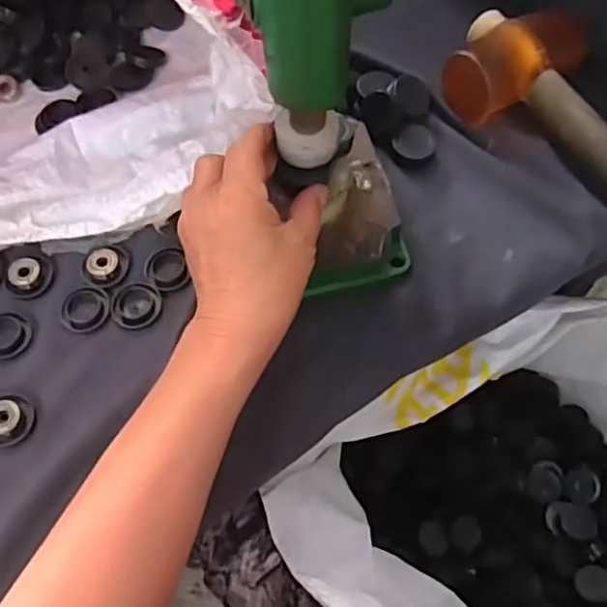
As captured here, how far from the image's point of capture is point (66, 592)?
0.27m

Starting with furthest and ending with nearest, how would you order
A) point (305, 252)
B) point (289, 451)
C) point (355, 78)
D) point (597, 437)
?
point (597, 437) > point (355, 78) > point (289, 451) > point (305, 252)

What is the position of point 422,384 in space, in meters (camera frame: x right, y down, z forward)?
(0.099, 0.067, 0.520)

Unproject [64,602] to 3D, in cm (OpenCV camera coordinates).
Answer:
(-10.1, 12.7, 26.5)

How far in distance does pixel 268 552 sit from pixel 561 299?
0.32m

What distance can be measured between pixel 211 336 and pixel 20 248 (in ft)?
0.66

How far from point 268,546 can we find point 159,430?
164 millimetres

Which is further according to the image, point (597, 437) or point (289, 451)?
point (597, 437)

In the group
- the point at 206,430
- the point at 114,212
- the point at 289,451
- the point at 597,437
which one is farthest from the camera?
the point at 597,437

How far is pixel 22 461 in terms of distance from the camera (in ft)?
1.27

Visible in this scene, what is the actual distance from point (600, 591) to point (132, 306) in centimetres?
48.1

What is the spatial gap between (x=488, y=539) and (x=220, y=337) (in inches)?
15.71

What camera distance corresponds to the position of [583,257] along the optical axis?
448 millimetres

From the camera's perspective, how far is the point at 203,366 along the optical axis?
13.08 inches

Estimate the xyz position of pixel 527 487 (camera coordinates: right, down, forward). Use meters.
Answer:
(0.222, 0.183, 0.621)

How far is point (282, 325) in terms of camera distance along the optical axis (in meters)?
0.35

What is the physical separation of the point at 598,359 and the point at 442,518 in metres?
0.21

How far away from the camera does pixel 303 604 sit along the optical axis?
42.1cm

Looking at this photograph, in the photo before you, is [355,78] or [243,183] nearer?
[243,183]

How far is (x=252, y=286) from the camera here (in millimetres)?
336

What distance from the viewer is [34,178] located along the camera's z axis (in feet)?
1.43

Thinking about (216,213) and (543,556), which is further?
(543,556)

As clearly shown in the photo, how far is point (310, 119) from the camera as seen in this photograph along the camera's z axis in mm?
372
